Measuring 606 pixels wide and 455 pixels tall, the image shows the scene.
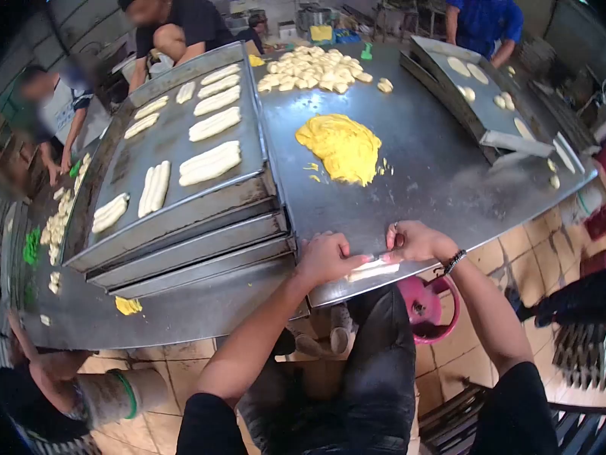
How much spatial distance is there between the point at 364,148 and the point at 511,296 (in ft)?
4.917

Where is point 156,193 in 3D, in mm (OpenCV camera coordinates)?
(-225, -52, 303)

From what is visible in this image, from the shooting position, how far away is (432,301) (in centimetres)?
74.9

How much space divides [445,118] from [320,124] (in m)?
0.418

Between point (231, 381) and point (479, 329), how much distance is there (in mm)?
353

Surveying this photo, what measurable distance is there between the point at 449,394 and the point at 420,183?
1.276 m

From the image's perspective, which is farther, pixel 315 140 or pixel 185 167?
pixel 315 140

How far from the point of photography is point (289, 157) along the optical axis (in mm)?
530

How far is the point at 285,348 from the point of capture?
0.840m

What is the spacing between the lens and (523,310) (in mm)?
958

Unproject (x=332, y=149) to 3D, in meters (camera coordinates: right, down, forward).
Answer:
(0.066, -0.179, 0.507)

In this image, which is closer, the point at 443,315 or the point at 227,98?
the point at 227,98

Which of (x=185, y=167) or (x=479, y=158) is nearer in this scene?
(x=185, y=167)

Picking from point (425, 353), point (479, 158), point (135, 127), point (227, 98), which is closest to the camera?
point (227, 98)

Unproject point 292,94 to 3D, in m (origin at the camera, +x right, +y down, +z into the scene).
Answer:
(-0.037, -0.414, 0.639)

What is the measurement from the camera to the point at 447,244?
320 mm

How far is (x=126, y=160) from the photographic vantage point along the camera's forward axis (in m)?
0.399

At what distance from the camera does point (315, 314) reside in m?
1.165

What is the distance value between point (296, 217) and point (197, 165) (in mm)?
220

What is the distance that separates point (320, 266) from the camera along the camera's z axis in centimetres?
34.2

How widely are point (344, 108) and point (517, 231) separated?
1.828 metres

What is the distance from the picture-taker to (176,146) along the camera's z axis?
0.384 metres

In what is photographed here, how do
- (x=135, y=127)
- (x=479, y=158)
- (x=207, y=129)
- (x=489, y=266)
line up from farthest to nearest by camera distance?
1. (x=489, y=266)
2. (x=479, y=158)
3. (x=135, y=127)
4. (x=207, y=129)
